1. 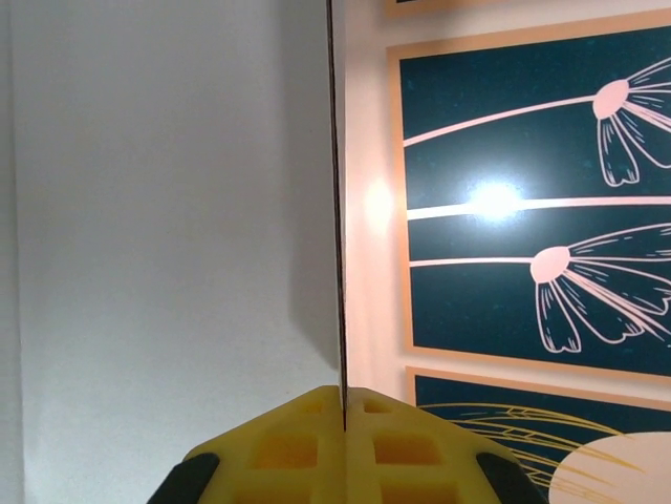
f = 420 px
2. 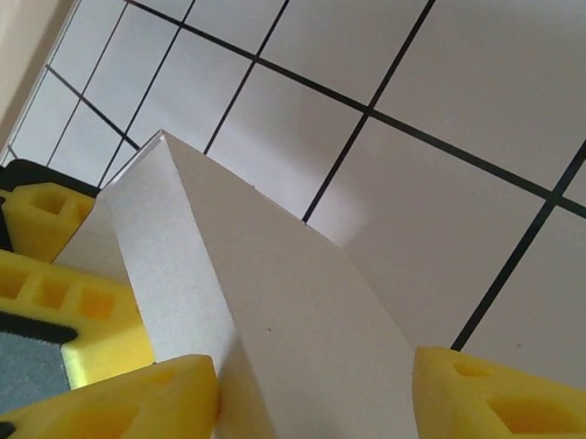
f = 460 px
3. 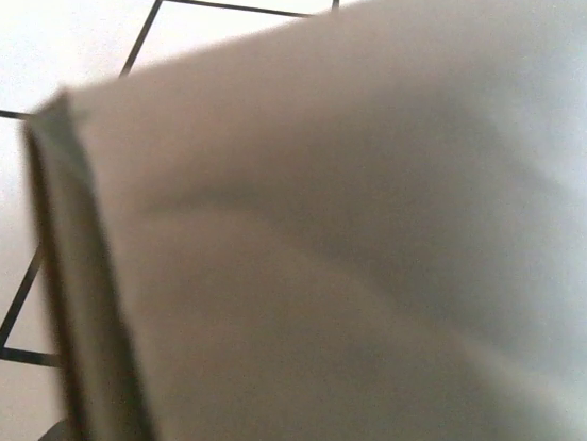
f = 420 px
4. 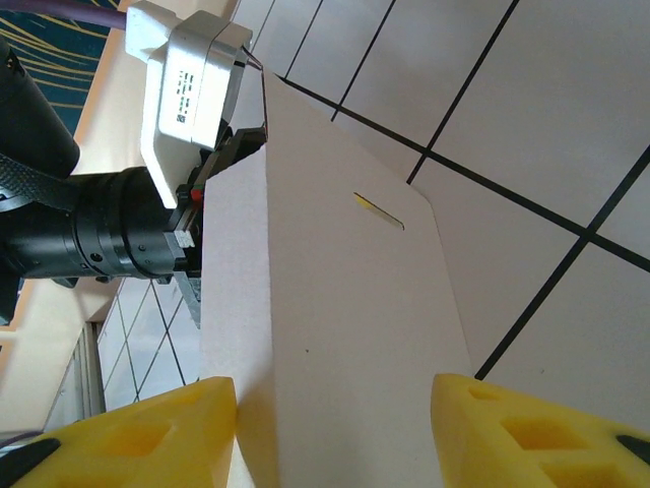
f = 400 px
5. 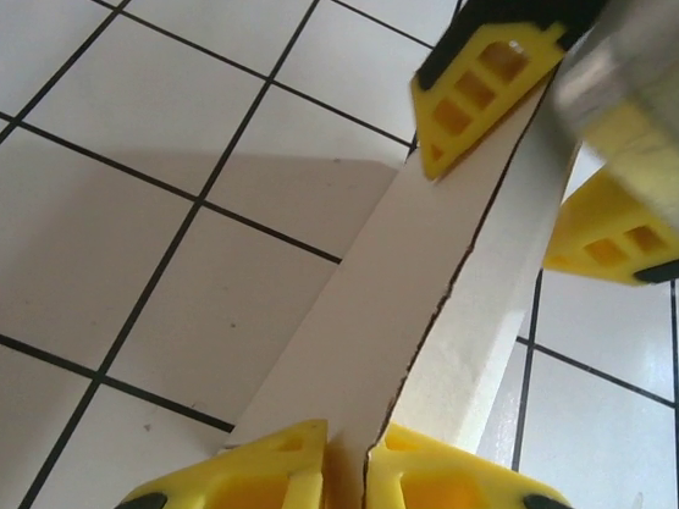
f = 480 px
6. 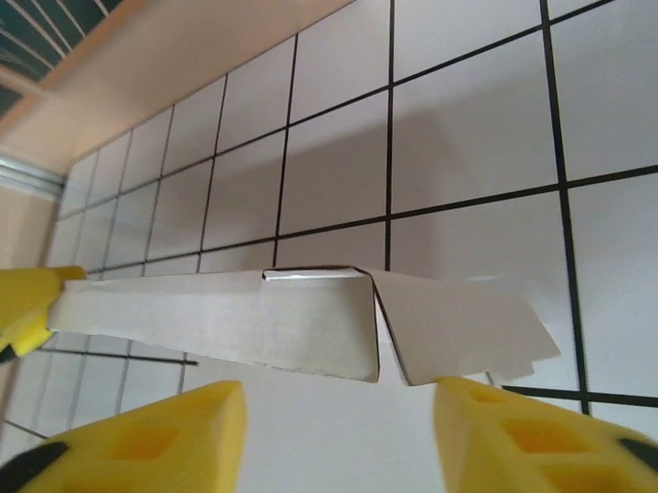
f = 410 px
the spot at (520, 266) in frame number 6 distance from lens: 8.1 inches
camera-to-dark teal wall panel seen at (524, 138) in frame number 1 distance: 13.9 inches
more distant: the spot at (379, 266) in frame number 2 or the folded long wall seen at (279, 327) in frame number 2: the spot at (379, 266) in frame number 2
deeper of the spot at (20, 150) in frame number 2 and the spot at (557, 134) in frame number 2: the spot at (20, 150) in frame number 2
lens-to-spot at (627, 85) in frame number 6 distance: 7.7 inches
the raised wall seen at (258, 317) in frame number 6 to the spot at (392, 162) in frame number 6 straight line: 7.1 inches
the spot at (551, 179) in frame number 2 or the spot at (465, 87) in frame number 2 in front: the spot at (551, 179) in frame number 2
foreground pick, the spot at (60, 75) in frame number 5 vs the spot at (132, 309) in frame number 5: the spot at (132, 309) in frame number 5
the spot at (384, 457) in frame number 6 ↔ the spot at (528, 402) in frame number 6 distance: 6.8 inches
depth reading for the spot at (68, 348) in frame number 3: 5.3 inches
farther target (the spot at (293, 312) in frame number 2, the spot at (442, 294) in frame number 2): the spot at (442, 294) in frame number 2
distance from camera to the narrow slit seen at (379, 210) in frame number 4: 6.7 inches
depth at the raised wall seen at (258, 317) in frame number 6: 4.7 inches
